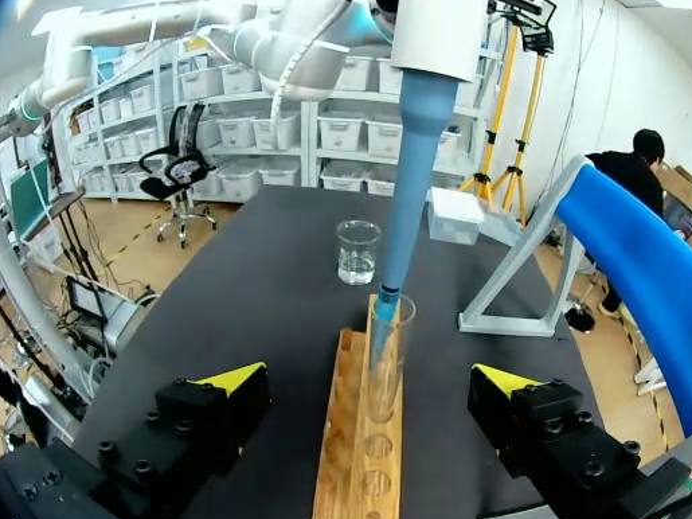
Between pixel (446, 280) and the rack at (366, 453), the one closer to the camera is the rack at (366, 453).
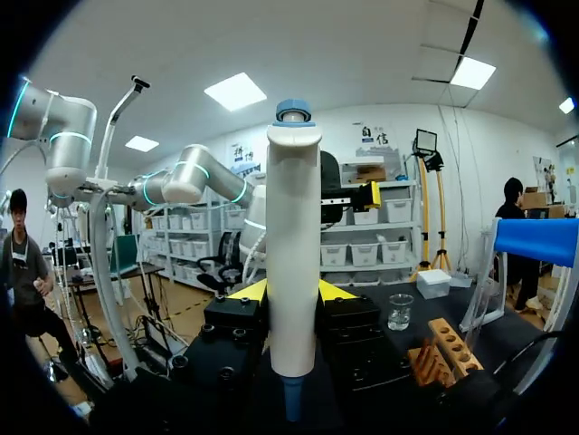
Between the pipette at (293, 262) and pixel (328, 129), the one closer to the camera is the pipette at (293, 262).
